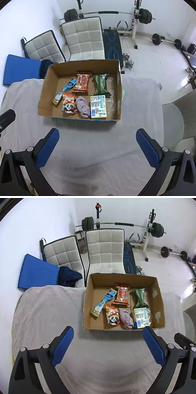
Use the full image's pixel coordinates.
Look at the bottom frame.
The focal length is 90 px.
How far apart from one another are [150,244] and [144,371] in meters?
2.414

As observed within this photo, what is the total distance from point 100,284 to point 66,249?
629 mm

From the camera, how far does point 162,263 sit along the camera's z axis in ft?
5.123

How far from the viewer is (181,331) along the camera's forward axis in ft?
1.095

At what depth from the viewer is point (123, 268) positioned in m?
0.988

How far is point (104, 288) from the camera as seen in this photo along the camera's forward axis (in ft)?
1.661

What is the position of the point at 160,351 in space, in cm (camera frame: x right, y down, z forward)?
(5.7, 5.1, 5.9)

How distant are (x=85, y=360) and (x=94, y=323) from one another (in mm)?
185

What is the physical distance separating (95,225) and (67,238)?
3.084 feet

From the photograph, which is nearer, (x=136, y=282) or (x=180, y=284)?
(x=136, y=282)

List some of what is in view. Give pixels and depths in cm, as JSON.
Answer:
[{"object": "blue mat", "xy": [36, 273], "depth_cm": 66.0}, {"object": "red snack pack", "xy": [122, 296], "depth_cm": 45.0}, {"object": "yellow-blue tissue pack", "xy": [142, 317], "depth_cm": 36.5}, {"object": "panda snack bag", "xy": [112, 317], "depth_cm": 39.3}, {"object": "grey table cloth", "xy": [46, 315], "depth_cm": 46.5}, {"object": "crumpled mauve cloth", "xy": [126, 318], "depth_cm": 37.2}]

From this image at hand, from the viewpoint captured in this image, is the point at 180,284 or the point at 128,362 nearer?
the point at 128,362

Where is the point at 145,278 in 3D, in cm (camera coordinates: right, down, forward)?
(23.1, -8.9, 40.9)

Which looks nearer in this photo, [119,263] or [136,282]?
[136,282]

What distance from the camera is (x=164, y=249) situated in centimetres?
151.0

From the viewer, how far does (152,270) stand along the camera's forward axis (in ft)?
4.852

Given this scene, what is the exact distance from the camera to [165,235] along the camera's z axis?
4.441 ft

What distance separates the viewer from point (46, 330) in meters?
0.425
